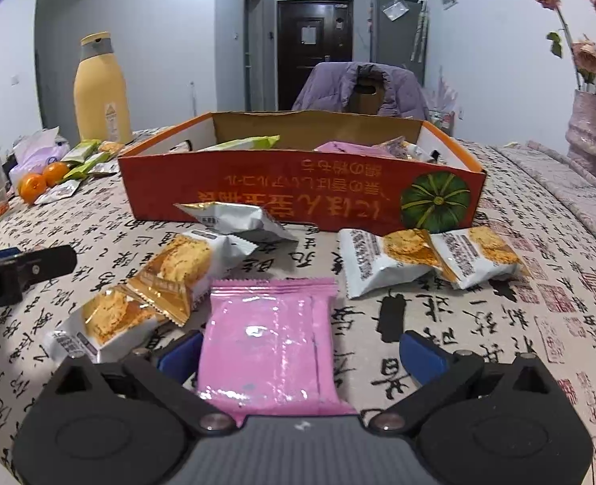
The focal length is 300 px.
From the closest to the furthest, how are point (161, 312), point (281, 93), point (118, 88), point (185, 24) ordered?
point (161, 312) → point (118, 88) → point (185, 24) → point (281, 93)

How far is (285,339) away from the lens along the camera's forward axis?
0.122 meters

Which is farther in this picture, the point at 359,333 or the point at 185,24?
the point at 185,24

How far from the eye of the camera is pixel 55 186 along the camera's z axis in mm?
374

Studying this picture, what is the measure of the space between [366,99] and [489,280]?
1125mm

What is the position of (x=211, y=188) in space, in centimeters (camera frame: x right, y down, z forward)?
(-7.2, -4.5, 24.0)

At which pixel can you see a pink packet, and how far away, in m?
[262,343], 0.120 m

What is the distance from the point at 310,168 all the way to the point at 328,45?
15.392 ft

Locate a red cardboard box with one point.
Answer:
(262, 191)

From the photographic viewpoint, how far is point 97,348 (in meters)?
0.134

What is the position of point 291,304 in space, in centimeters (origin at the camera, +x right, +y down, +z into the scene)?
(-0.3, 2.9, 14.0)

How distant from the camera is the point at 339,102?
111.5 centimetres

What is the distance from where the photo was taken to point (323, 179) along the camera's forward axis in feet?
0.720

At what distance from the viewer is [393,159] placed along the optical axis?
201 millimetres

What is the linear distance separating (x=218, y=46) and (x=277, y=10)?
2.183 meters

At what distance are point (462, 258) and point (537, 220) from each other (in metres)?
0.200

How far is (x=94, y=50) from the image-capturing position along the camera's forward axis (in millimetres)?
450

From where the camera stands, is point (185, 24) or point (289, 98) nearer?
point (185, 24)

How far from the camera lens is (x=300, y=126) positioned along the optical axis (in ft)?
1.355
